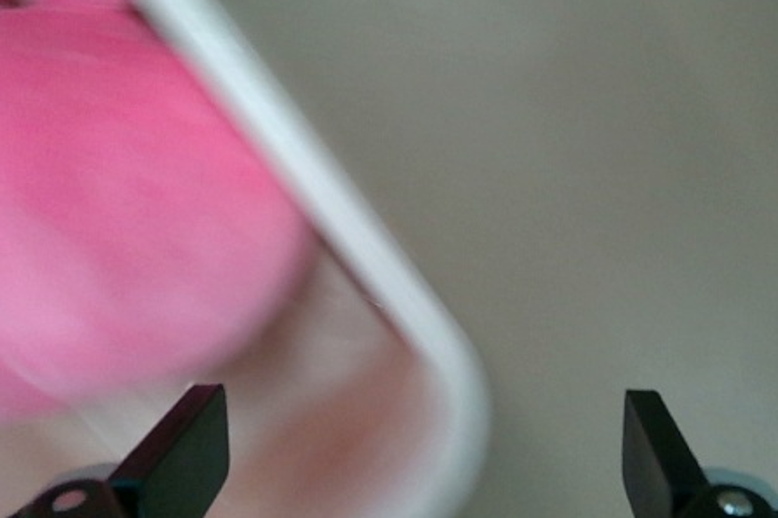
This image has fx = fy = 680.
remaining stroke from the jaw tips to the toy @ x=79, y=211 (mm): 90
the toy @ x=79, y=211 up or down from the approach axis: up
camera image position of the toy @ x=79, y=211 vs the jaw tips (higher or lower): higher
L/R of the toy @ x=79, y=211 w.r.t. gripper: left
